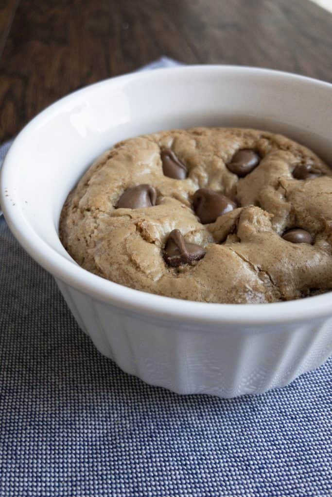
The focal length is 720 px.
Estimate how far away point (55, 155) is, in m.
0.209
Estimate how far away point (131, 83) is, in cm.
22.5
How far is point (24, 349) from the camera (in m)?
0.198
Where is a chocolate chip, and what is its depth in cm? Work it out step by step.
Pixel: (211, 205)
Edges: (192, 203), (235, 207)
Apparent size = √((235 - 192)² + (207 - 203)²) = 43 px
Actual size ≈ 1.2 cm
Distance = focal length × actual size / apparent size = 720 × 1.2 / 43 = 20.1 cm
